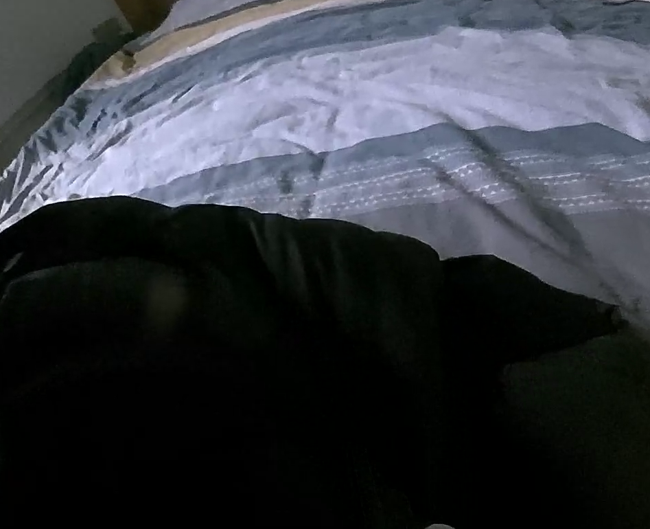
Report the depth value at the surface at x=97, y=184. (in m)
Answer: The depth is 0.593 m.
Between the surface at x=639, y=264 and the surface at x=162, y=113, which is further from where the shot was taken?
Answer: My answer is the surface at x=162, y=113.
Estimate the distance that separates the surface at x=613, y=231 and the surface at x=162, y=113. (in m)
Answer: The distance is about 0.708 m.
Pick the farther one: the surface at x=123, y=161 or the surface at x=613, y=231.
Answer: the surface at x=123, y=161
